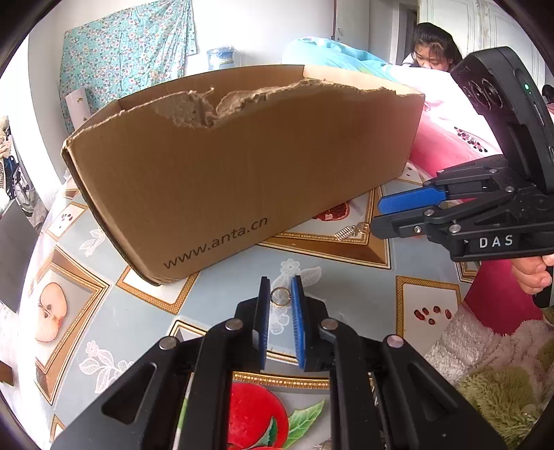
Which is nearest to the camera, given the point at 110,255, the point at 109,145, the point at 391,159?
the point at 109,145

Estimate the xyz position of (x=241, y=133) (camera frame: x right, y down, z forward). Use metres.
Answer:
(-0.017, -0.048, 0.093)

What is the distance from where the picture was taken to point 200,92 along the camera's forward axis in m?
0.23

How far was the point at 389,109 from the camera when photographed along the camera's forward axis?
13.6 centimetres

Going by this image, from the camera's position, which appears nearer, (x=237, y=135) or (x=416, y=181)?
(x=237, y=135)

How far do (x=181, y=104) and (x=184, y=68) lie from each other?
215.1 cm

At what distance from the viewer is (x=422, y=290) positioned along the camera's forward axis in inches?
5.09

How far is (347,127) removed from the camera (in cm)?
12.7

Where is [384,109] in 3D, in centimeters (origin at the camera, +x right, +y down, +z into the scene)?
(8.6, -9.9, 13.3)

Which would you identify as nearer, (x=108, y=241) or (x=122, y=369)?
(x=122, y=369)

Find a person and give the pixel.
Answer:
(433, 45)

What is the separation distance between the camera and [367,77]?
0.665 feet

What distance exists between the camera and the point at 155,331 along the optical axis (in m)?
0.11

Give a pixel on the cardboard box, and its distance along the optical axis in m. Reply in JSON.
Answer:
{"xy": [242, 173], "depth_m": 0.110}

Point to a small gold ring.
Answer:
(279, 297)

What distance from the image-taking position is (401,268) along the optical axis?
144mm

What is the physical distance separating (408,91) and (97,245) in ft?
1.22

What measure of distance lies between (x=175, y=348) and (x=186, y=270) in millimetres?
79

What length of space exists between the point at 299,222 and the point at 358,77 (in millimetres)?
223

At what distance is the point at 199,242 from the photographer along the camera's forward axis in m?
0.13
